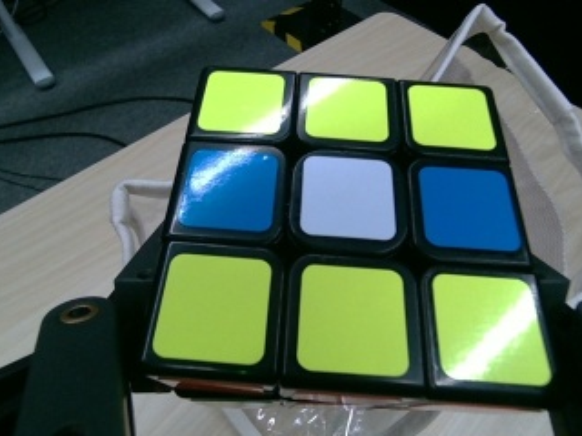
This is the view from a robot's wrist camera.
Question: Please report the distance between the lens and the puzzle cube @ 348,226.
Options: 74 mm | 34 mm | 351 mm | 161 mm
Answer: 74 mm

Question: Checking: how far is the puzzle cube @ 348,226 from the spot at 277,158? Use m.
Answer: 0.020 m

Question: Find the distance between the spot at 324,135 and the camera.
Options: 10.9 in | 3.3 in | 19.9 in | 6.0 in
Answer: 3.3 in

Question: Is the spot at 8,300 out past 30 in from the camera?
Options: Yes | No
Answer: No

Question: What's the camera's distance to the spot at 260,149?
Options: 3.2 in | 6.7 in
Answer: 3.2 in

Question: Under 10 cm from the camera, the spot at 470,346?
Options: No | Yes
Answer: Yes

